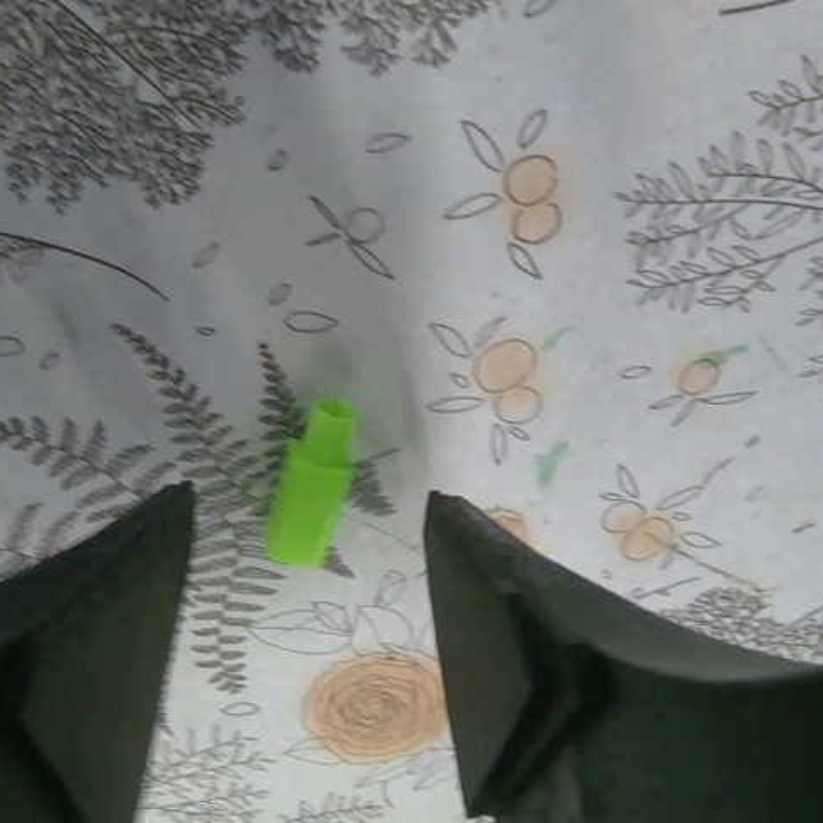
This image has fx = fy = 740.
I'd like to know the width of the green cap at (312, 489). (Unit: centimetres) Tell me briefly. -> The green cap at (312, 489): about 1.4 centimeters.
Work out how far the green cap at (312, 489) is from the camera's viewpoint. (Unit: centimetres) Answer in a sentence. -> I'd estimate 15.3 centimeters.
